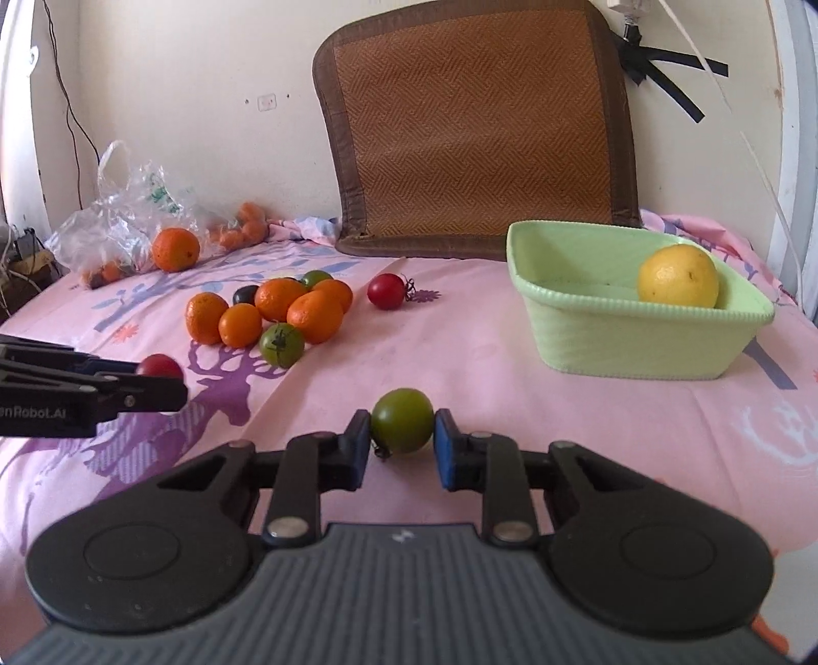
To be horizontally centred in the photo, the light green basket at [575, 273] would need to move left.
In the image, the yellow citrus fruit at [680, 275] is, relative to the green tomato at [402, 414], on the right.
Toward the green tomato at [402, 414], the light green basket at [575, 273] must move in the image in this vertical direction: down.
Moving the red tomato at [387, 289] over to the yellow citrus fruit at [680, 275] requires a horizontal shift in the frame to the right.
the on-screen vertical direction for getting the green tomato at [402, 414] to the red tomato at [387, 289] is up
